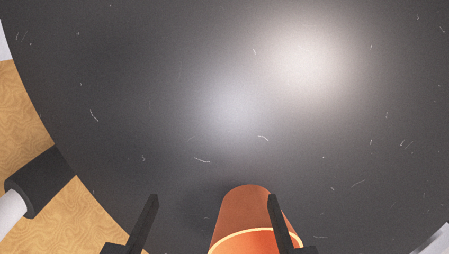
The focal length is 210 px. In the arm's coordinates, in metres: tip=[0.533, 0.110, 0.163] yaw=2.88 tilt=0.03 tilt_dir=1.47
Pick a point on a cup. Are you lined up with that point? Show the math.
Cup: at (246, 218)
Spot straight below the gripper: (215, 156)
Gap right in the picture ~ 0.028 m
Gap up in the picture ~ -0.028 m
Picture right, in the arm's axes = (cos(yaw), sin(yaw)) = (cos(2.88), sin(2.88)) = (-0.966, 0.259)
Picture up, in the arm's axes = (-sin(yaw), cos(yaw)) = (-0.259, -0.966)
Move = gap right * picture right + gap up * picture up = 0.028 * (-0.966, 0.259) + (-0.028) * (-0.259, -0.966) = (-0.020, 0.034) m
New position = tip + move = (0.533, 0.110) + (-0.020, 0.034) = (0.513, 0.144) m
Length of the move = sqrt((-0.020)**2 + 0.034**2) = 0.039 m
Lined up (within 0.02 m)? 0.039 >= 0.02, so no
